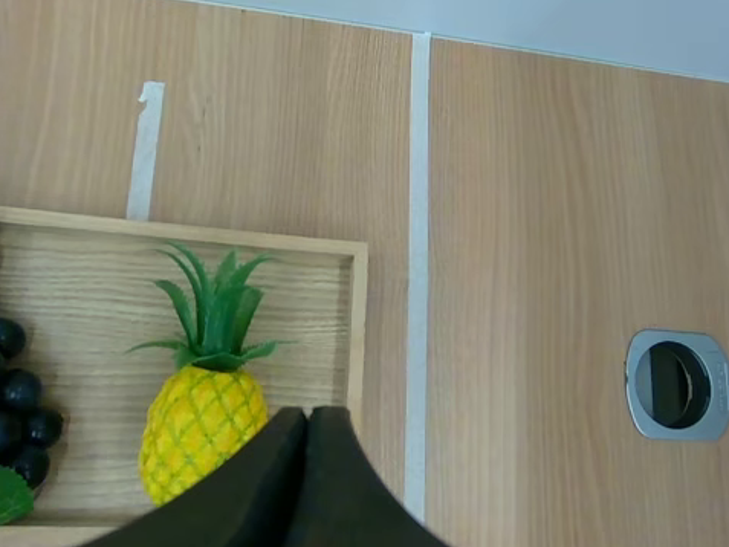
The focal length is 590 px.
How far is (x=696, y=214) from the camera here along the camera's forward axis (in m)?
0.404

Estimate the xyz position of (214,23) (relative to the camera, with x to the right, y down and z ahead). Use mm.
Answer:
(-94, -157, 371)

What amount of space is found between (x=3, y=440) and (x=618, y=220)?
1.215 feet

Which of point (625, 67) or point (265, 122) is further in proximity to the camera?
point (625, 67)

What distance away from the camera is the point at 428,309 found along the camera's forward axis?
35.9 centimetres

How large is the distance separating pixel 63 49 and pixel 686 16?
0.385m

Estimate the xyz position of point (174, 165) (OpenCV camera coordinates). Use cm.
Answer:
(-11.1, -6.3, 34.9)

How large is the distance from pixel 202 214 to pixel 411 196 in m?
0.127

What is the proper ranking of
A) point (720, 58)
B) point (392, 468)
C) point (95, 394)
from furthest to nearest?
point (720, 58) → point (392, 468) → point (95, 394)

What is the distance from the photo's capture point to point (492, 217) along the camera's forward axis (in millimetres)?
377

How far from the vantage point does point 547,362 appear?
1.196 ft

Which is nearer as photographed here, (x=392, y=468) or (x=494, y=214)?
(x=392, y=468)

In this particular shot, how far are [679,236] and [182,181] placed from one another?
32.7 centimetres

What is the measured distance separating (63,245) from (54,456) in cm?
10.9

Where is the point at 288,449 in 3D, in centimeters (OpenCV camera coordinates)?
(-1.2, 2.8, 9.5)

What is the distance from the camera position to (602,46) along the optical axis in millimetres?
399

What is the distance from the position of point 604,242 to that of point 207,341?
0.262 metres

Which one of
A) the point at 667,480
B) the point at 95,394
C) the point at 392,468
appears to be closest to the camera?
the point at 95,394

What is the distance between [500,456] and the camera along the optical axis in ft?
1.143

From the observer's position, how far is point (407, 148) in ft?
1.235

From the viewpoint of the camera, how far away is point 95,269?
0.322 metres

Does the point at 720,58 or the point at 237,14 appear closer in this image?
the point at 237,14

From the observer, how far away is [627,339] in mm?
377
